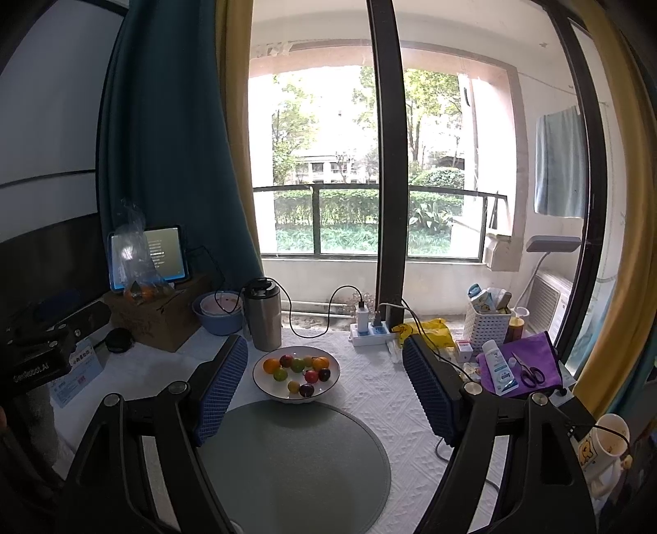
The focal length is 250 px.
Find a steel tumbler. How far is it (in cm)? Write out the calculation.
Pixel: (263, 316)
Opposite edges: (244, 316), (281, 313)
Size in the image = sqrt((281 - 244)**2 + (316 - 313)**2) = 37 px
Actual size ~ 8.8 cm
Distance from the camera = focal length * actual size / size in the image = 250 * 8.8 / 37 = 59.5 cm
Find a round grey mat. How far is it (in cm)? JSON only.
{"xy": [296, 456], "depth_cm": 31.1}
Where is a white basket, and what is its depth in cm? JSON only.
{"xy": [489, 325], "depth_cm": 47.5}
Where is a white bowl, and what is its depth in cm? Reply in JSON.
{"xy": [329, 380], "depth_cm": 47.7}
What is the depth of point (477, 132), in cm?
155.6
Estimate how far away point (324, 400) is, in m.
0.44
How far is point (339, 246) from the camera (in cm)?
217.6
